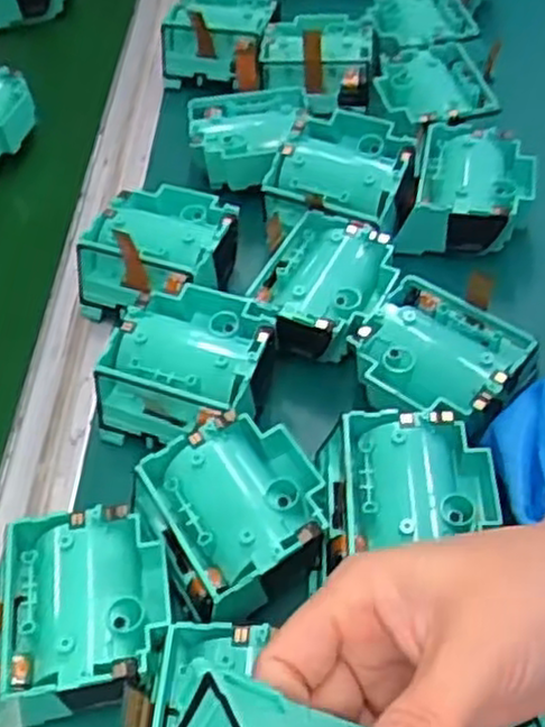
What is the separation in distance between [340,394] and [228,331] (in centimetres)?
6.8

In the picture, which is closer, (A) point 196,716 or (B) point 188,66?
(A) point 196,716

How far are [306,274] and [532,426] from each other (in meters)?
0.139

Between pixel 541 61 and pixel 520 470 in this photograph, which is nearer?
pixel 520 470

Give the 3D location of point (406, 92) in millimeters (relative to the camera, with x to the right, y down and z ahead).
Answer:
(84, -170, 503)

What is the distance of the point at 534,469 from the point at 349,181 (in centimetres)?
19.3

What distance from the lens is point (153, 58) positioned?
1.998 feet

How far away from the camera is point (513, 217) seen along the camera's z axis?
43.4cm

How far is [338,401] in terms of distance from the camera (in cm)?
41.4

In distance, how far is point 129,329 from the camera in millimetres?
395

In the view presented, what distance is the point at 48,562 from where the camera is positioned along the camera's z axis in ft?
1.076

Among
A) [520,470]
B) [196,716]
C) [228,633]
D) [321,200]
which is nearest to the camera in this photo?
[196,716]

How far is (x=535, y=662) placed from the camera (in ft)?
0.673

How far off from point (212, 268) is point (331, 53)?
0.648 ft

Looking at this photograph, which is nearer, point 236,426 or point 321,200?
point 236,426

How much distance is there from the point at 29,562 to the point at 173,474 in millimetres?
67

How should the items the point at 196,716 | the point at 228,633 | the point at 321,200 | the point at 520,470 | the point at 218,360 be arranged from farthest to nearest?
the point at 321,200
the point at 218,360
the point at 520,470
the point at 228,633
the point at 196,716

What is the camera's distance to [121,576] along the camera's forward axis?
12.84 inches

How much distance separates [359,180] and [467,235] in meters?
0.067

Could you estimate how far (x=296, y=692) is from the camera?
0.706ft

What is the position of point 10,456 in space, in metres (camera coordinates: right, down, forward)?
(-0.132, 0.047, 0.409)

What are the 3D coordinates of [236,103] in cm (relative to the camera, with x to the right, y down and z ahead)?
(-2.2, -16.2, 50.4)

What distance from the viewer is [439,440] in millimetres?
350
